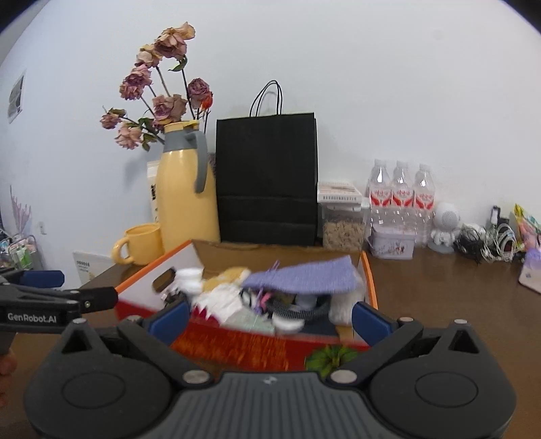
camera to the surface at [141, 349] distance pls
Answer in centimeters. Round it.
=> I'd say 6 cm.
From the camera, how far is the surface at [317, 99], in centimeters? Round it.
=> 59 cm, roughly.
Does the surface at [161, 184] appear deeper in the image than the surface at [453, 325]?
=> Yep.
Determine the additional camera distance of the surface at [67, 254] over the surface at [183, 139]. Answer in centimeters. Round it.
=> About 60 cm.
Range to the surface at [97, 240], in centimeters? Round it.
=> Close to 96 cm.
